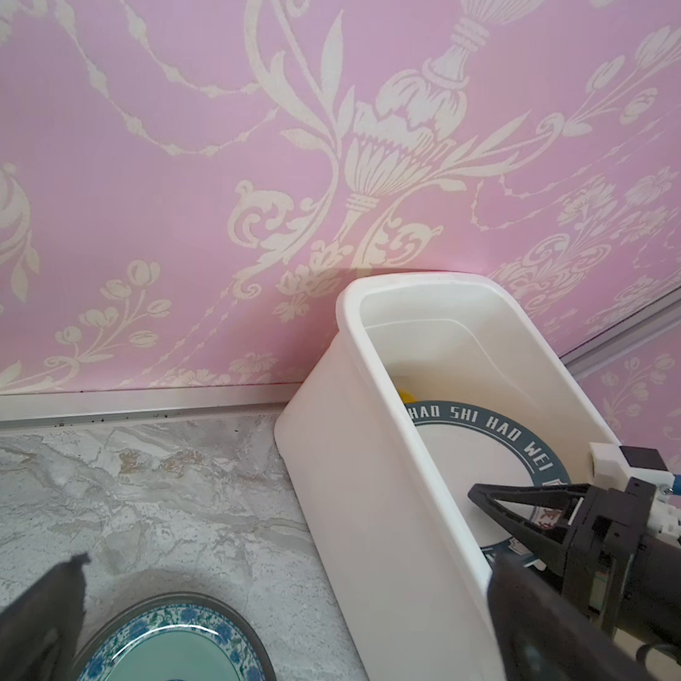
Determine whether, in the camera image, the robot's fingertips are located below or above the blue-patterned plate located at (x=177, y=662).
Above.
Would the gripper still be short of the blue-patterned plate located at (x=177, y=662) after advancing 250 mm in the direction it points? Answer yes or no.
No.
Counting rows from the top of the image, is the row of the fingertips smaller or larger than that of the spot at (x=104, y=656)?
Smaller.
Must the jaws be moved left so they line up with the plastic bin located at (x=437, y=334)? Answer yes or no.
No.
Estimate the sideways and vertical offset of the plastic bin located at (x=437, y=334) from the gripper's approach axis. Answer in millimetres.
Right 163 mm, down 102 mm.
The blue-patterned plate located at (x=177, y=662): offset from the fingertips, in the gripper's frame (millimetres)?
Left 73 mm, down 226 mm, forward 104 mm.
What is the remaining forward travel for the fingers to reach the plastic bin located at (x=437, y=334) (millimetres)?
331 mm.
